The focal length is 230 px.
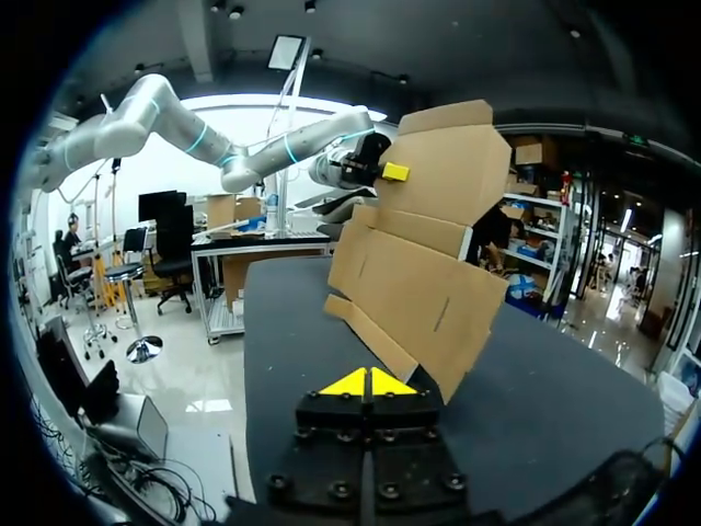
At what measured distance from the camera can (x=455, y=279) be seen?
240mm

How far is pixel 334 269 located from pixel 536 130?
11.304ft

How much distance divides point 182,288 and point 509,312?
2.634m

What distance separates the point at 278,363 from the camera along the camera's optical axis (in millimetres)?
303

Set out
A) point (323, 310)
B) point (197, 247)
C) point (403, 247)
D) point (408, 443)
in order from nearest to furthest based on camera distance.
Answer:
point (408, 443) < point (403, 247) < point (323, 310) < point (197, 247)

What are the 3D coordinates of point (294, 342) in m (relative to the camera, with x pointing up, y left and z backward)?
(-0.102, 0.118, -0.358)

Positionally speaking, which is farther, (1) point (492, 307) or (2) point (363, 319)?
(2) point (363, 319)

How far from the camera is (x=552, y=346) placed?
1.239ft

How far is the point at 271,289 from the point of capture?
0.554 m

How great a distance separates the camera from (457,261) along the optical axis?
0.242 metres

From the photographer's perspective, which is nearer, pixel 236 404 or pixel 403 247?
pixel 403 247

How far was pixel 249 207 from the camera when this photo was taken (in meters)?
1.710

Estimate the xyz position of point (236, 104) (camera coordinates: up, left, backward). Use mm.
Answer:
(2470, 1820, -2112)

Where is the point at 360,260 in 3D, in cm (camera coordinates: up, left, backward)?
(3.7, 0.9, -41.8)

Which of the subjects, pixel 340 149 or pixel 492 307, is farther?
pixel 340 149

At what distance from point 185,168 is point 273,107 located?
148.7 centimetres

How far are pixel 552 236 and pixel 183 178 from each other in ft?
14.705

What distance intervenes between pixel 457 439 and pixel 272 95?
11.354 feet

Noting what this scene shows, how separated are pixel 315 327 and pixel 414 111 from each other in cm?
414.6

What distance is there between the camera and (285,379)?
273 mm

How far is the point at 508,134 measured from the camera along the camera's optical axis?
93.79 inches

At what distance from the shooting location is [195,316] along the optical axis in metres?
1.700

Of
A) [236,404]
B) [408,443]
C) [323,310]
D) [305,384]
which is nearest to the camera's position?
[408,443]
